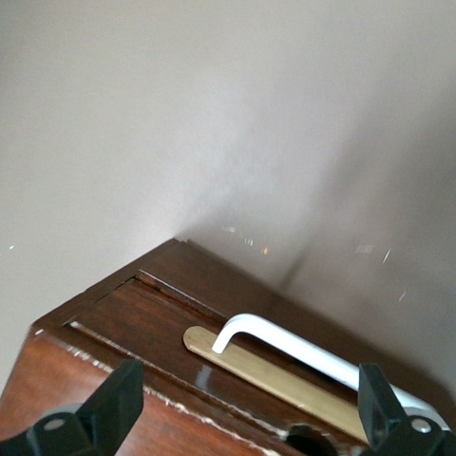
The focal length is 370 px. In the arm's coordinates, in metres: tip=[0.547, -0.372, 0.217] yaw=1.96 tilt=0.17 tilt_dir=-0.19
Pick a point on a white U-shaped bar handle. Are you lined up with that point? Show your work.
White U-shaped bar handle: at (249, 323)
Going straight down, the gripper lands at: (285, 241)
Gap right in the image: about -0.013 m
Gap up in the image: about -0.014 m
Image right, in the arm's axes = (cos(yaw), sin(yaw)) = (cos(1.96), sin(1.96)) = (-0.379, 0.925)
Image up, in the arm's axes = (-sin(yaw), cos(yaw)) = (-0.925, -0.379)
Move = gap right * image right + gap up * image up = -0.013 * (-0.379, 0.925) + (-0.014) * (-0.925, -0.379) = (0.018, -0.007) m
Goal = tip + move = (0.547, -0.372) + (0.018, -0.007) = (0.565, -0.379) m
Distance to move = sqrt(0.018^2 + (-0.007)^2) = 0.019 m
Lined up (within 0.02 m)? 0.019 < 0.02, so yes
